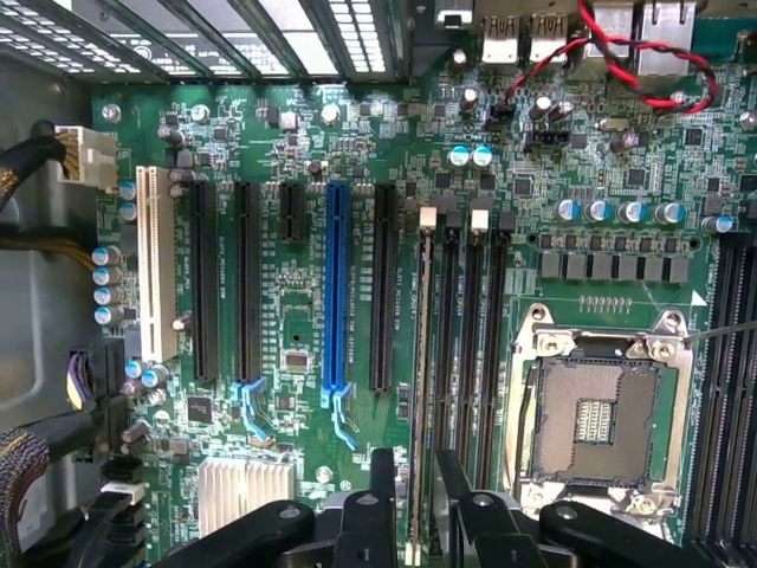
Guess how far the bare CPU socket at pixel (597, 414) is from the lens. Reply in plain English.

It's about 20.5cm away.

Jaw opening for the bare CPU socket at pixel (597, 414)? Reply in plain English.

Close to 4.9cm.

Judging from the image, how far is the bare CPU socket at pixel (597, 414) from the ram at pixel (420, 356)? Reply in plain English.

roughly 8.3cm

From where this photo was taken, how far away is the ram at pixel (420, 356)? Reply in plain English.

It's roughly 20.8cm from the lens.

